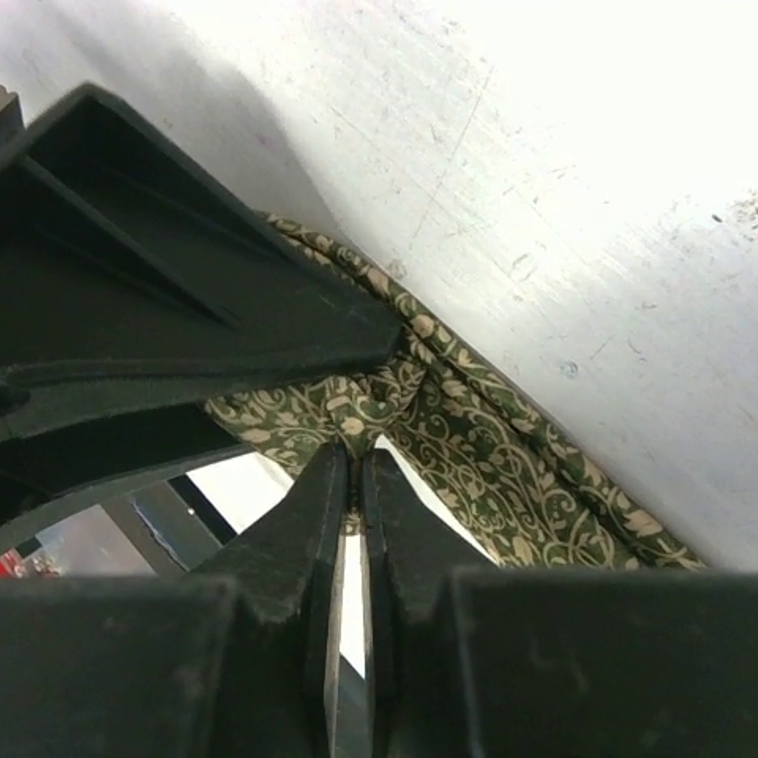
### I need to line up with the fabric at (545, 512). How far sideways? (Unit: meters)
0.042 meters right

